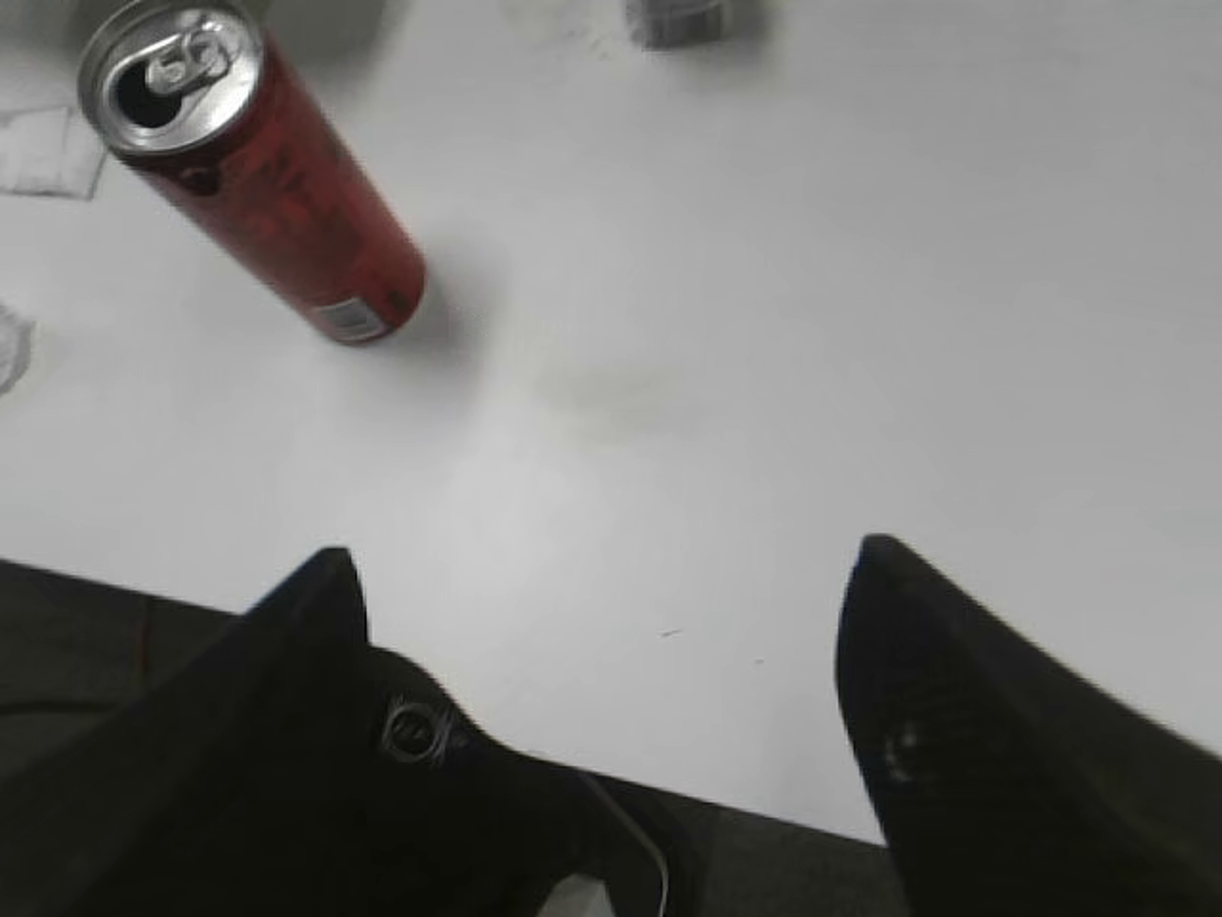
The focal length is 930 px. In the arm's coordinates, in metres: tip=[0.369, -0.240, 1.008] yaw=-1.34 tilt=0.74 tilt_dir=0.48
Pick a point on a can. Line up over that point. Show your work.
Can: at (193, 96)
Spot straight below the gripper: (732, 671)
Offset right in the picture: about -0.126 m
Offset up in the picture: about 0.148 m
Picture right, in the arm's axes = (cos(yaw), sin(yaw)) = (cos(-1.34), sin(-1.34)) = (0.229, -0.973)
Picture up, in the arm's axes = (-sin(yaw), cos(yaw)) = (0.973, 0.229)
Move = offset right * picture right + offset up * picture up = -0.126 * (0.229, -0.973) + 0.148 * (0.973, 0.229) = (0.115, 0.156) m
Target = tip + move = (0.369, -0.240) + (0.115, 0.156) = (0.484, -0.084) m
Length of the move = sqrt(0.115^2 + 0.156^2) = 0.194 m
Lined up before moving (within 0.02 m)? 0.194 >= 0.02, so no
